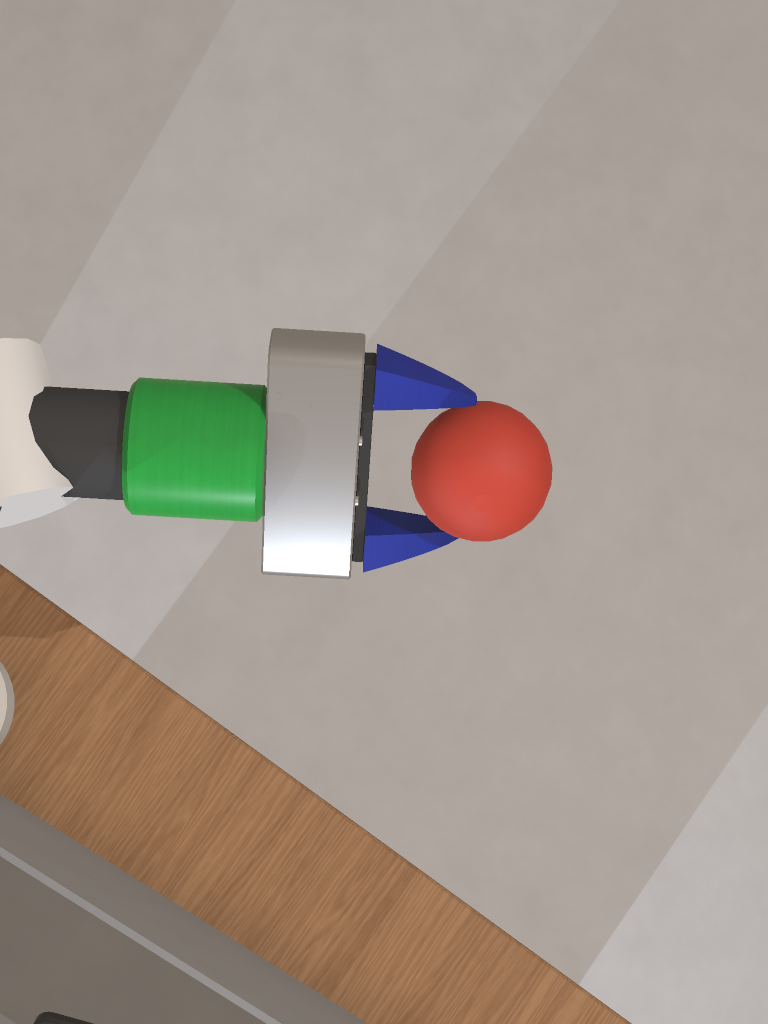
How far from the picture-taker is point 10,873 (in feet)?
3.846

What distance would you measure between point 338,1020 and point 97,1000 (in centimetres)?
17.9

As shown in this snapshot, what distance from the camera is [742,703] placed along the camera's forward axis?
1.912 metres

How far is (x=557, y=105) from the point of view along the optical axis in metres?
2.014

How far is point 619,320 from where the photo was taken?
1.976 m

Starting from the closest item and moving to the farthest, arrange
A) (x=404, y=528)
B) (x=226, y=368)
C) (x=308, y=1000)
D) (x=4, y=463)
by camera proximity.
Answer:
(x=4, y=463)
(x=404, y=528)
(x=308, y=1000)
(x=226, y=368)

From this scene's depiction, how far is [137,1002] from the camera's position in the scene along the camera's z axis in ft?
3.811

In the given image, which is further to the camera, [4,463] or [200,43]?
[200,43]

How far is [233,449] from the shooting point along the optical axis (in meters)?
0.818

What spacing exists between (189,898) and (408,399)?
19.70 inches

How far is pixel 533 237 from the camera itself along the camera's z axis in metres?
1.989

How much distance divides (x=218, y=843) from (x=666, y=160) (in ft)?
3.751

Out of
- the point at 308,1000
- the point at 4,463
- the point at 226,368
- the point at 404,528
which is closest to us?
the point at 4,463

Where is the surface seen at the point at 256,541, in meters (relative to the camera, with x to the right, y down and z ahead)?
(-0.145, 0.034, 1.926)

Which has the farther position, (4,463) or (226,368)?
(226,368)

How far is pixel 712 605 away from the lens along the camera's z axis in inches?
75.90

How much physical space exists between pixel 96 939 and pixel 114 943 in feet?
0.042

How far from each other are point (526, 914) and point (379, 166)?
0.879m

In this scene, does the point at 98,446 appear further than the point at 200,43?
No

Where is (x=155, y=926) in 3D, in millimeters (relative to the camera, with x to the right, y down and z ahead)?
(-138, 250, 1021)

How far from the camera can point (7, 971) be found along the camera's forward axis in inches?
45.76

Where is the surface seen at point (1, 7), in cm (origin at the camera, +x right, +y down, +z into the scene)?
(-45.6, -60.2, 201.5)

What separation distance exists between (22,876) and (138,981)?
0.355 feet
